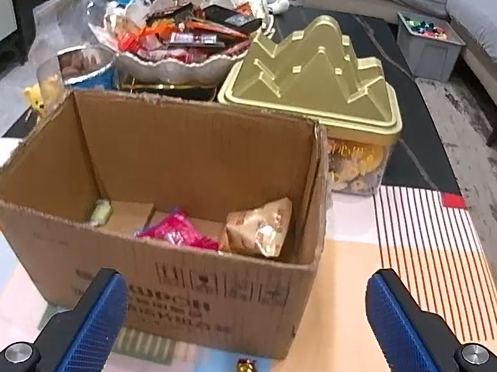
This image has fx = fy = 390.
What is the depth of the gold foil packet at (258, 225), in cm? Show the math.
True size: about 5.6 cm
Opposite edges: (226, 221), (288, 229)
Size in pixels = sqrt((288 - 226)^2 + (229 - 221)^2) = 63 px
Depth = focal length * true size / size in pixels = 390 * 5.6 / 63 = 34.7 cm
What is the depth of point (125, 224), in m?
0.401
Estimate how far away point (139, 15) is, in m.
0.643
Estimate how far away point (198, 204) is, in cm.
40.3
